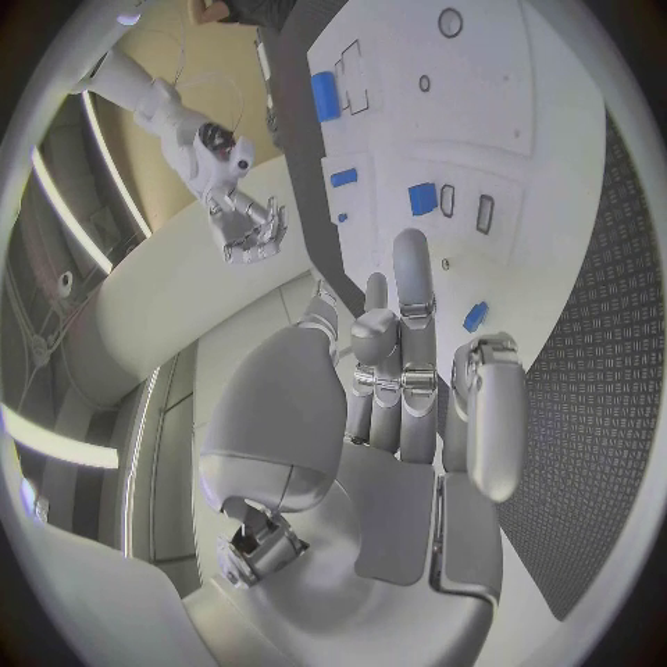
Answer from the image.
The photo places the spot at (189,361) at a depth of 1.73 m.
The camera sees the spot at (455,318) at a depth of 0.19 m.
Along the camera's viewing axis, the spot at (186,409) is 1.37 m out.
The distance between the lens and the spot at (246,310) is 1.56 m.
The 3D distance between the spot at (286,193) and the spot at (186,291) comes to 1.01 m.
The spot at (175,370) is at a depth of 1.69 m.
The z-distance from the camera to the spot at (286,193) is 1.33 m.
